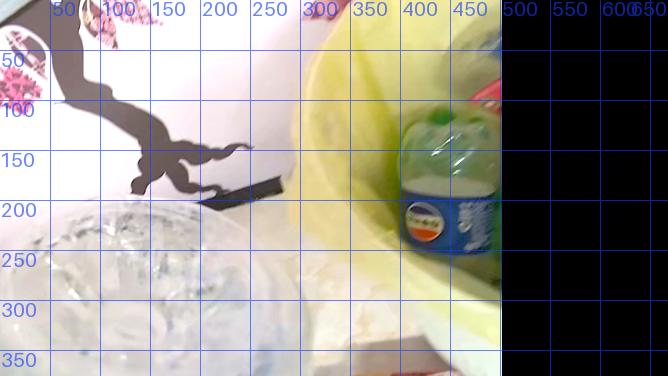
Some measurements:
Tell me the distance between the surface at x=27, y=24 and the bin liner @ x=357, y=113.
34.7 centimetres

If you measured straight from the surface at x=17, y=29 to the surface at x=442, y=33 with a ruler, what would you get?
40.7 centimetres

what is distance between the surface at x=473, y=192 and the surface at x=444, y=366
19.2 centimetres

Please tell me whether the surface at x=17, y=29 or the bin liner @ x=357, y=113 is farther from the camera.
The surface at x=17, y=29

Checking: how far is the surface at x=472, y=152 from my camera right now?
37.2 centimetres

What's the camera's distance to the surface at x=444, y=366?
48.1 centimetres

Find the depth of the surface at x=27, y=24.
41.8 centimetres

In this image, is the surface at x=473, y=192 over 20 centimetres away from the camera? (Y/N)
Y

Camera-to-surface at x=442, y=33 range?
38.2 centimetres

